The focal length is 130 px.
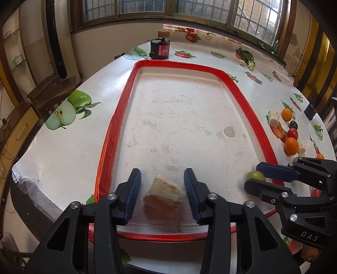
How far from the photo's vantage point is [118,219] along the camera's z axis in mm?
63

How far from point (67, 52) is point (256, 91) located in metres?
1.96

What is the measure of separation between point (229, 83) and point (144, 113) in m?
0.20

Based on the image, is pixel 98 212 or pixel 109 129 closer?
pixel 98 212

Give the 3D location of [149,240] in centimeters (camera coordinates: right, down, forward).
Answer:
(-0.9, 7.2, 7.0)

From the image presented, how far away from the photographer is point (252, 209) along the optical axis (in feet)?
0.19

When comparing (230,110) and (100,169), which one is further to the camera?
(230,110)

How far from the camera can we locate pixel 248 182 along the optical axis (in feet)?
0.35

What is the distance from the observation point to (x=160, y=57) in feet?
1.07

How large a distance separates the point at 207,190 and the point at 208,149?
3.14 inches

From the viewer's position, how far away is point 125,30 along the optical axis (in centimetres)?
106.0

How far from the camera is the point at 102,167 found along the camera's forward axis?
10.4cm

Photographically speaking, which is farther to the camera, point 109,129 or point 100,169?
point 109,129

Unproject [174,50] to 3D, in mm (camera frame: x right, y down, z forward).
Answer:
(46, -332, 406)

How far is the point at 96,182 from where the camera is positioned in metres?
0.09

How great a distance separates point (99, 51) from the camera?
130.0 centimetres

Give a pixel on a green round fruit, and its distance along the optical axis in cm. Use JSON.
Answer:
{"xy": [256, 176], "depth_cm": 10.7}

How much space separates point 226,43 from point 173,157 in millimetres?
660
